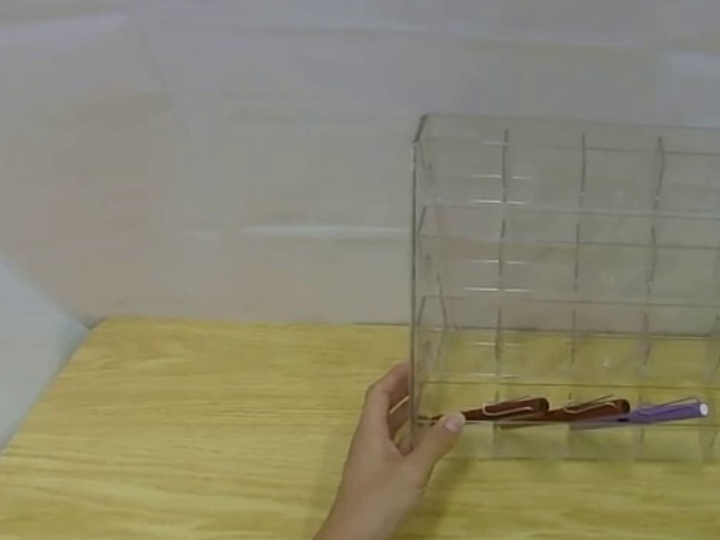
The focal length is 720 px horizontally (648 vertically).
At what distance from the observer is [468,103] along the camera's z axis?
529 mm

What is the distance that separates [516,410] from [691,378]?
0.20 meters

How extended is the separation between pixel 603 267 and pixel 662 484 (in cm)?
21.7

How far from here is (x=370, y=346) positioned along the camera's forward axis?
28.88 inches

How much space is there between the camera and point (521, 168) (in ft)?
1.80

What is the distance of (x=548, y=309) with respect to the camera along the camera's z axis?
0.66 metres

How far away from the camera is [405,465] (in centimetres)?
51.9

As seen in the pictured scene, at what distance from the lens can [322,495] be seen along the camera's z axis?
23.73 inches

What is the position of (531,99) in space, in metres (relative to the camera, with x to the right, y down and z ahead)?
(0.119, -0.137, 0.511)

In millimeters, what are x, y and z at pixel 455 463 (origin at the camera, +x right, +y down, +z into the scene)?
(76, 178, 605)

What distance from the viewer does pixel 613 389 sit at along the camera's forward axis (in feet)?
2.06

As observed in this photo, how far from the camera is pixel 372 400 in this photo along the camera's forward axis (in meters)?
0.57

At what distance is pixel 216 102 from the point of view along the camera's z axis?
58.4 centimetres

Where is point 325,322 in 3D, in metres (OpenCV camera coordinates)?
(-0.031, 0.057, 0.758)
